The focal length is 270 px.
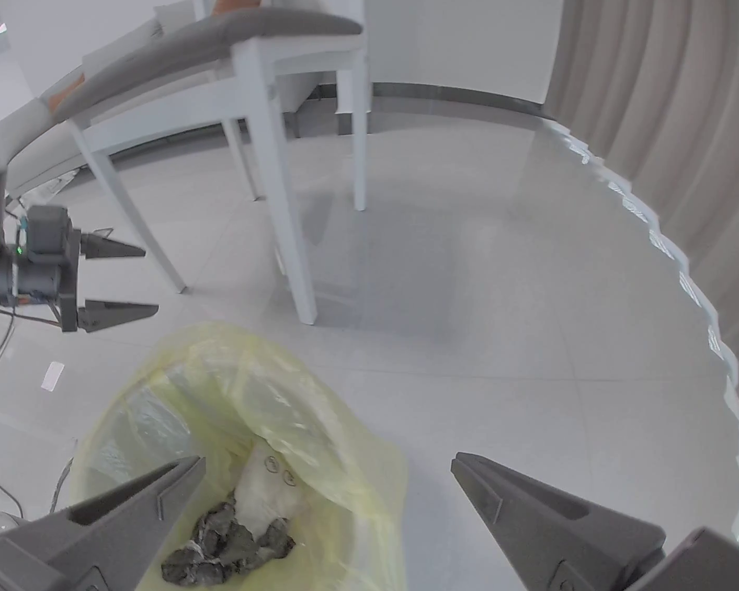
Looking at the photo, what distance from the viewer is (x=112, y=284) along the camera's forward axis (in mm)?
561

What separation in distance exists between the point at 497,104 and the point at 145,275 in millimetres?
2193

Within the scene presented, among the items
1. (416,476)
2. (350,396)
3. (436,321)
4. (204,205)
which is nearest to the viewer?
(416,476)

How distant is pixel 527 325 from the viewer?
550 mm

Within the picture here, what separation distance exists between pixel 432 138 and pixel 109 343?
145.0 centimetres

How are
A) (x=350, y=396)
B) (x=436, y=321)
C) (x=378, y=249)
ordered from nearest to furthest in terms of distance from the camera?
(x=350, y=396)
(x=436, y=321)
(x=378, y=249)

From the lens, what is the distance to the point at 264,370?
0.196m

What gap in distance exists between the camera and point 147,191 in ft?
2.958

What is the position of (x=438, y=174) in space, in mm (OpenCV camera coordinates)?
(253, -433, 948)

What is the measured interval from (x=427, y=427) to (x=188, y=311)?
1.787 feet

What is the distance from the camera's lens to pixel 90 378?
1.266 feet

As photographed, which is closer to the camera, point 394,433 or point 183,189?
point 394,433

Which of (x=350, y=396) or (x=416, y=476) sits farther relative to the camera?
(x=350, y=396)

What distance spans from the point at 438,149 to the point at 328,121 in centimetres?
63.3

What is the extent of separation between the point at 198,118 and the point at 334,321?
401mm

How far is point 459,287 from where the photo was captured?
0.604 m

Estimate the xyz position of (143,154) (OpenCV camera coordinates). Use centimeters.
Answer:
(-137.0, -94.8, 124.8)

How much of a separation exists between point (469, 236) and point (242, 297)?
0.597m

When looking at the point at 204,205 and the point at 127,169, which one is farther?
the point at 127,169

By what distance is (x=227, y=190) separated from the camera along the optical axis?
856 millimetres

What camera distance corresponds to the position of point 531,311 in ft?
1.886

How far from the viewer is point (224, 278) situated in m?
0.588

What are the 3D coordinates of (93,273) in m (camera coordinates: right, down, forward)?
(-0.852, -0.096, 0.586)
